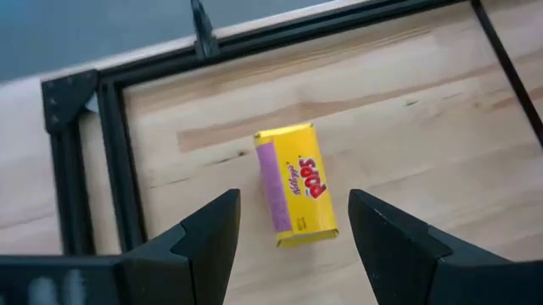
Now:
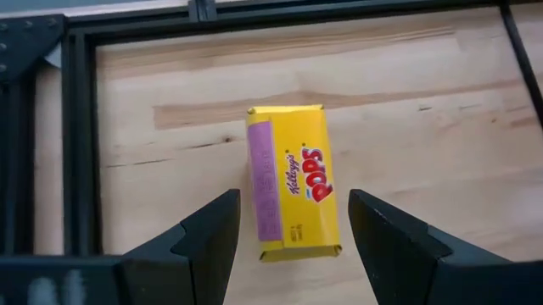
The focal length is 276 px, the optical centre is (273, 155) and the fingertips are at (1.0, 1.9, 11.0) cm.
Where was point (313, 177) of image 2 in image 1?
[309, 180]
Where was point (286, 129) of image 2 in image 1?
[285, 146]
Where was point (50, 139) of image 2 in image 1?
[97, 172]
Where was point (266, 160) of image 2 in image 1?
[273, 172]
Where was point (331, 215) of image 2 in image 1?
[326, 207]
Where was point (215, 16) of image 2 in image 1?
[218, 50]
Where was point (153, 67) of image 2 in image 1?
[172, 100]
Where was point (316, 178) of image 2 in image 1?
[312, 180]
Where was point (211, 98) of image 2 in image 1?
[223, 120]
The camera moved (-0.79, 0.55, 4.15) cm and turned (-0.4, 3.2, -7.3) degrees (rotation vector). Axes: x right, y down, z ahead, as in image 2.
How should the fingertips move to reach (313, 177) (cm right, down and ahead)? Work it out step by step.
In image 1: (309, 180)
Lens distortion: small
Without the rotation = (309, 180) rotated by (0.4, -3.2, 7.3) degrees = (290, 181)
Disparity in x = 290 − 313 = -23 px
Pixels from centre = 290 − 273 = 17 px
Depth = (focal length × move right − pixels from centre × move ahead) / disparity = (276 × (-0.79) − 17 × 4.15) / (-23) = (-218.04 − 70.55) / (-23) = -288.59 / (-23) = 12.5 cm
Right of the camera = (x − centre x) × depth / focal length = (313 − 273) × 12.5 / 276 = 1.8 cm
Down from the camera = (y − centre y) × depth / focal length = (177 − 155) × 12.5 / 276 = 1.0 cm
From the fingertips = (right, down, depth) − fingertips = (1.8, 1.0, 12.5) − (1.0, 1.9, 11.0) = (0.8, -0.9, 1.5) cm
Is that point where the fingertips would close? no
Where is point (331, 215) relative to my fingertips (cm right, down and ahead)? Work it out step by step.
In image 1: (326, 207)
Lens distortion: small
Without the rotation = (326, 207) rotated by (0.4, -3.2, 7.3) degrees = (303, 210)
Disparity in x = 303 − 331 = -28 px
Pixels from centre = 303 − 273 = 30 px
Depth = (focal length × move right − pixels from centre × move ahead) / disparity = (276 × (-0.79) − 30 × 4.15) / (-28) = (-218.04 − 124.5) / (-28) = -342.54 / (-28) = 12.2 cm
Right of the camera = (x − centre x) × depth / focal length = (331 − 273) × 12.2 / 276 = 2.6 cm
Down from the camera = (y − centre y) × depth / focal length = (215 − 155) × 12.2 / 276 = 2.7 cm
From the fingertips = (right, down, depth) − fingertips = (2.6, 2.7, 12.2) − (1.0, 1.9, 11.0) = (1.6, 0.8, 1.2) cm
Is that point where the fingertips would close? maybe
